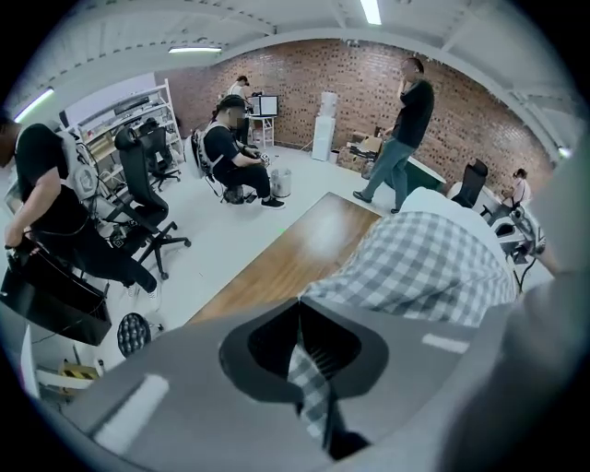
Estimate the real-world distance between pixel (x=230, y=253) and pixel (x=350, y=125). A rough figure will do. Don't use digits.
Two hundred eighty-three centimetres.
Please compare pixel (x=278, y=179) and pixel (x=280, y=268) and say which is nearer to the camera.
Pixel (x=280, y=268).
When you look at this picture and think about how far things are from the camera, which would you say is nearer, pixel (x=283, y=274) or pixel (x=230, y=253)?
Pixel (x=283, y=274).
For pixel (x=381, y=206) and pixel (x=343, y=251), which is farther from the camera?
Pixel (x=381, y=206).
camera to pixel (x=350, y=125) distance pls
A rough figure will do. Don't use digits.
Two hundred twelve centimetres.
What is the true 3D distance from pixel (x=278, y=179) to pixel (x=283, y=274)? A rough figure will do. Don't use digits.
One hundred forty-one centimetres.
